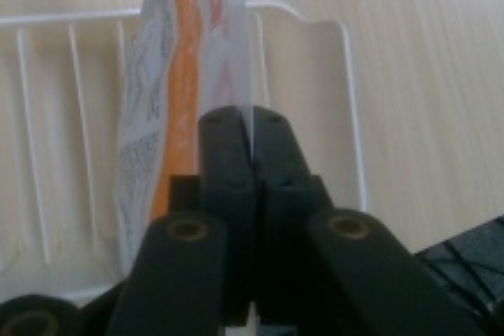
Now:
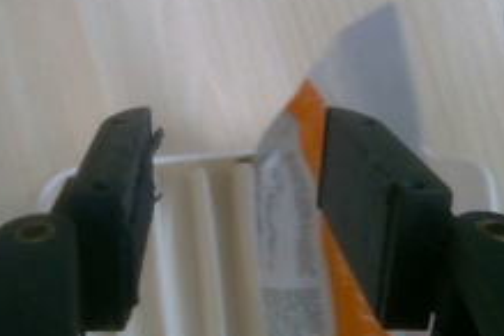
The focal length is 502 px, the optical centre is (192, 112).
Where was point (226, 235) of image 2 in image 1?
[115, 107]
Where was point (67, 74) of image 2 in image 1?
out of view
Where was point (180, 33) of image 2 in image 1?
out of view
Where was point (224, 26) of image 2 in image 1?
out of view
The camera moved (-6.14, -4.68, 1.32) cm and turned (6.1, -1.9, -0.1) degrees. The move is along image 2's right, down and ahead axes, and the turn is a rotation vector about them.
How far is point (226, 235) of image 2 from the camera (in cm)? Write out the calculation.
Same point in image 1: (115, 107)
Lens distortion: small
Corrected for the turn = (115, 107) rotated by (-6.1, 1.9, 0.1) degrees = (132, 160)
Disparity in x = 132 - 226 = -94 px
Pixels from centre = 132 - 192 = -60 px
Depth = (focal length × move right - pixels from centre × move ahead) / disparity = (502 × (-6.14) - (-60) × 1.32) / (-94) = (-3082.28 - (-79.2)) / (-94) = -3003.08 / (-94) = 31.9 cm
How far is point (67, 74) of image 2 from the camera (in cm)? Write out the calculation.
Same point in image 1: out of view, so can't triangulate
Estimated depth ≈ 30.9 cm
